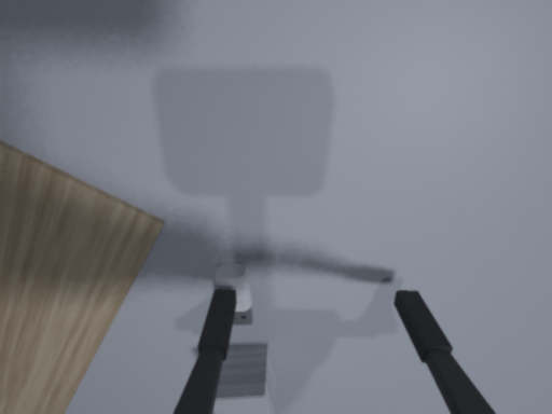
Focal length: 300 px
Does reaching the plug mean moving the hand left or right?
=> left
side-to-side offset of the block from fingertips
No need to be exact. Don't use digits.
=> left by thirty millimetres
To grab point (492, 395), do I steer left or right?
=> right
